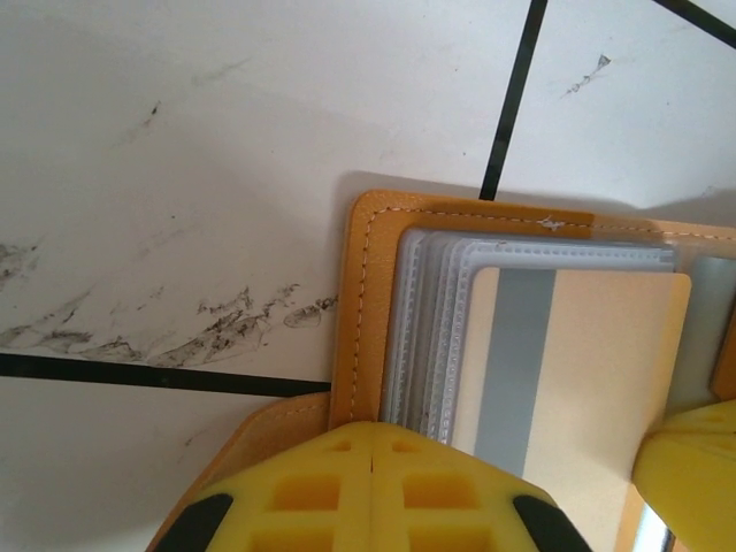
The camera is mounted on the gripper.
pixel (x=462, y=485) camera distance ... 7.0 cm
pixel (x=412, y=110) camera distance ... 8.7 cm
pixel (x=731, y=170) camera distance ... 12.0 cm
pixel (x=316, y=313) camera distance ... 8.9 cm
pixel (x=116, y=261) camera distance ... 7.5 cm
pixel (x=401, y=174) camera distance ... 8.9 cm
